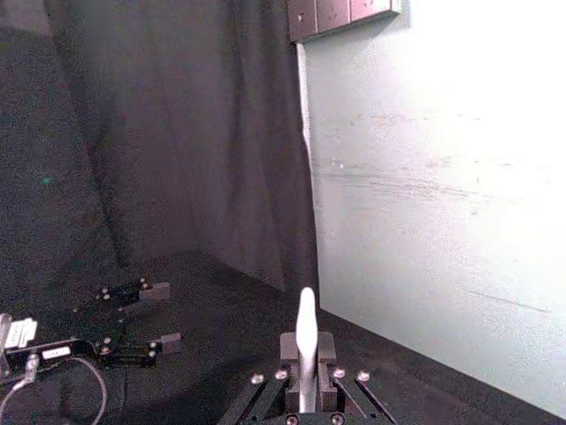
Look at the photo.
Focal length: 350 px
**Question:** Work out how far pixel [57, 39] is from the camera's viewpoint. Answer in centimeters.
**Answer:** 63.1 centimeters.

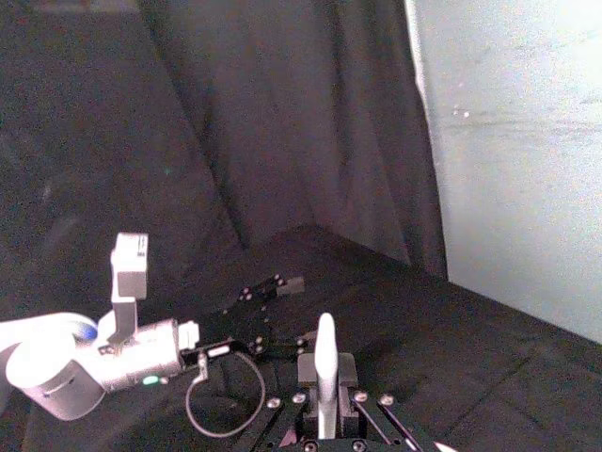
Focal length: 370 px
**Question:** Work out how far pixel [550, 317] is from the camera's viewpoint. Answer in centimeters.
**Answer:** 78.3 centimeters.

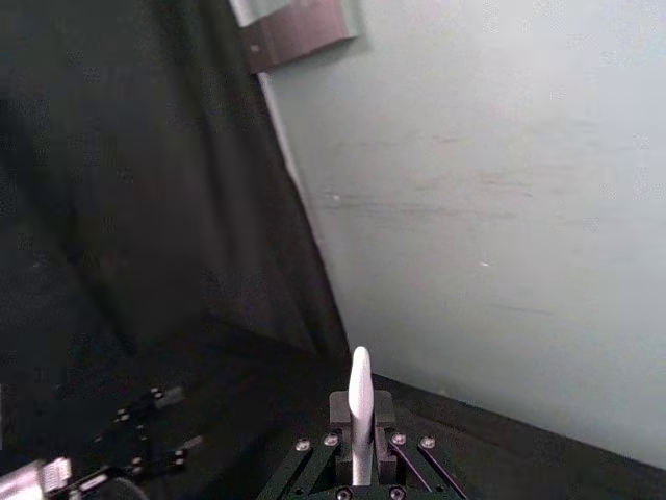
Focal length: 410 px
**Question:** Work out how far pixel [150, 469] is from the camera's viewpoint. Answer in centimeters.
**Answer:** 43.7 centimeters.

